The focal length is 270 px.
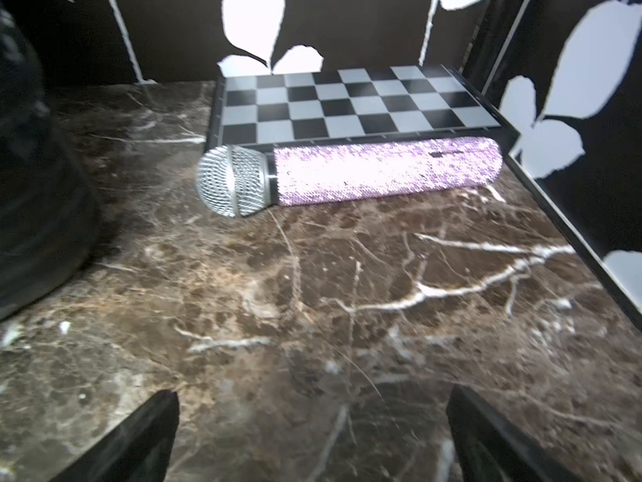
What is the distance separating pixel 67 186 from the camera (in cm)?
17.3

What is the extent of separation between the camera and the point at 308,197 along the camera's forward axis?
0.685ft

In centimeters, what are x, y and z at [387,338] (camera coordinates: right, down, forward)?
(4.0, 5.6, 16.7)

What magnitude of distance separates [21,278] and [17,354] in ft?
0.137

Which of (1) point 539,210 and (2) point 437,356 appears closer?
(2) point 437,356

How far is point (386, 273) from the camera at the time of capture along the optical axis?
0.195 meters

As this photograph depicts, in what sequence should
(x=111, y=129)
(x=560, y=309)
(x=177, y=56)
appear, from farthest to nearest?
(x=177, y=56) > (x=111, y=129) > (x=560, y=309)

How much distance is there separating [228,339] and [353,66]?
1.164 feet

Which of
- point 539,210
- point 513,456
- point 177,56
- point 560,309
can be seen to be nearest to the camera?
point 513,456

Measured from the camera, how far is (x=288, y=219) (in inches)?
8.65

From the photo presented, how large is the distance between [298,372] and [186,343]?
7.0cm

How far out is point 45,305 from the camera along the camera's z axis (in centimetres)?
16.7

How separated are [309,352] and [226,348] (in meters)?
0.050

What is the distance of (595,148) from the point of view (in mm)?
275

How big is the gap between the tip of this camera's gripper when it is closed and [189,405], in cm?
8.6

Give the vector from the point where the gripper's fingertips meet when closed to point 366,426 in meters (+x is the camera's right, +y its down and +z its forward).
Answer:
(0.027, 0.037, 0.045)

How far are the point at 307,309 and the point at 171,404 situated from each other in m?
0.097

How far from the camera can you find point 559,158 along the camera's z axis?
310 mm

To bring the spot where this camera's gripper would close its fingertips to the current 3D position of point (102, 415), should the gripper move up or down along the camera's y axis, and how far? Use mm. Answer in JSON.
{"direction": "down", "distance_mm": 33}

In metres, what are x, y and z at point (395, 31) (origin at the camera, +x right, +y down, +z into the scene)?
(0.091, -0.241, 0.341)

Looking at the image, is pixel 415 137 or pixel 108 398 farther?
pixel 415 137

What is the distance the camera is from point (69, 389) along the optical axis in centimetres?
14.0

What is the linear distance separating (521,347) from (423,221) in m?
0.101

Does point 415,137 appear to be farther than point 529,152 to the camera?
No

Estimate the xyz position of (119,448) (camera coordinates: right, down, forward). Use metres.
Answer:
(-0.051, 0.049, 0.064)

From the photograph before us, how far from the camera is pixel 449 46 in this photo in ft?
1.167

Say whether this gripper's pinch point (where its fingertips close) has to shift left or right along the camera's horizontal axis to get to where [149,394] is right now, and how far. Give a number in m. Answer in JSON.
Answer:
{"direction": "left", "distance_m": 0.090}
